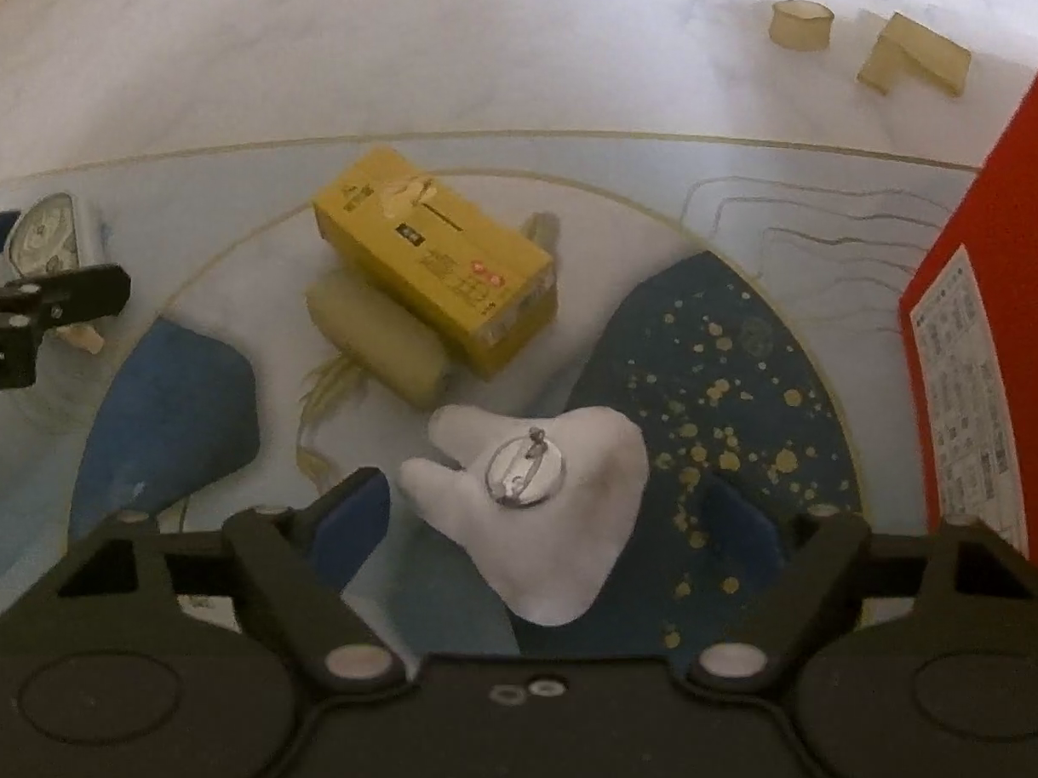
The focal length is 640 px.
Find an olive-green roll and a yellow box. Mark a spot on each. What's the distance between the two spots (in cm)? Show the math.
Olive-green roll: pixel (384, 337), depth: about 17.1 cm
Yellow box: pixel (435, 260), depth: about 16.9 cm
Gap across the image: about 2.5 cm
Depth gap = 17.1 - 16.9 = 0.2 cm
Total distance = sqrt(gap across the image^2 + depth gap^2) = sqrt(2.5^2 + 0.2^2) = 2.5 cm
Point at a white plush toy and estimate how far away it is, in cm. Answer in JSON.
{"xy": [546, 500], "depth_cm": 14.1}
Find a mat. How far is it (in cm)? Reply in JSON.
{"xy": [163, 415], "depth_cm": 18.2}
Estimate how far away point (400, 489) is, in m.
0.170
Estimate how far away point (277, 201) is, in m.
0.226
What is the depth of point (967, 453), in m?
0.143
